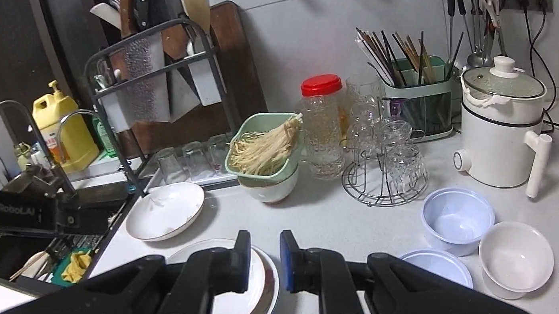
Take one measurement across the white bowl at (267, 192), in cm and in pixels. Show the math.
Actual size ≈ 9.0 cm
Edges: (246, 191), (296, 183)
Size in pixels = √((296 - 246)² + (191 - 183)²) = 51 px
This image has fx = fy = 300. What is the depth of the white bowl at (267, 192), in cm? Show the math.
Distance from the camera = focal length · actual size / size in pixels = 300 · 9.0 / 51 = 52.9 cm
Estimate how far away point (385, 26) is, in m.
0.58
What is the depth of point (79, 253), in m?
0.65
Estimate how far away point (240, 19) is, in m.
0.60
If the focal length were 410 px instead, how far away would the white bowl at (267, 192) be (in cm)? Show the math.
Distance from the camera = focal length · actual size / size in pixels = 410 · 9.0 / 51 = 72.4 cm
